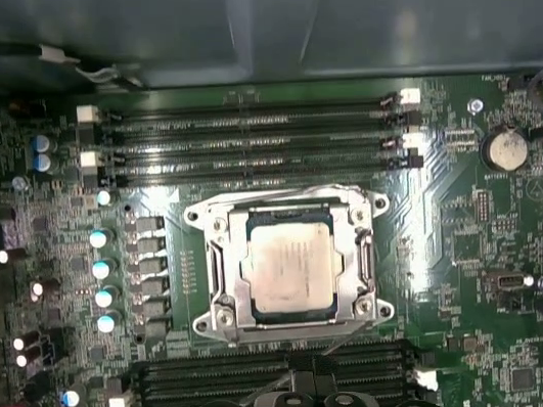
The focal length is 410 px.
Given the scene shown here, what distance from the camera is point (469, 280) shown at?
0.686 ft

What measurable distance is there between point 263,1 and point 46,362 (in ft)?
0.62

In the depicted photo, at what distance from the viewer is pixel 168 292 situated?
20.6 centimetres

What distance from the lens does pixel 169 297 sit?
0.21 m

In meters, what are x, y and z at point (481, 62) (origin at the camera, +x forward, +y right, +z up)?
(0.196, 0.103, 0.069)

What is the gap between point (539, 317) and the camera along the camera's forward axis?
0.21 m

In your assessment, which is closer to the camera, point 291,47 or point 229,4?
point 229,4

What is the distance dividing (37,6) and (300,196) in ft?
0.42

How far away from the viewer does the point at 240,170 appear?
7.95 inches

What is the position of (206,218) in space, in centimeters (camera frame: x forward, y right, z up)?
(20.3, -3.2, -0.7)

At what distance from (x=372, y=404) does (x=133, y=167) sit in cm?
15.2

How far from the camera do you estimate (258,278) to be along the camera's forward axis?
0.653ft

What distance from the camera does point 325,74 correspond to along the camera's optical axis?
0.650ft

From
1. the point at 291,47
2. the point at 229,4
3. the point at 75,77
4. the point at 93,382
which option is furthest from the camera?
the point at 93,382

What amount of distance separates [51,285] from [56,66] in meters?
0.10

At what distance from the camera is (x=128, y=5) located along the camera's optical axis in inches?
5.00

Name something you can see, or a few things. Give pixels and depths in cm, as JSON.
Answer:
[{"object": "motherboard socket", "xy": [216, 274], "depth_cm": 20.3}, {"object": "cpu", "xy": [288, 269], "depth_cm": 19.9}]

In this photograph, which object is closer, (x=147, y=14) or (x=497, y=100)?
(x=147, y=14)
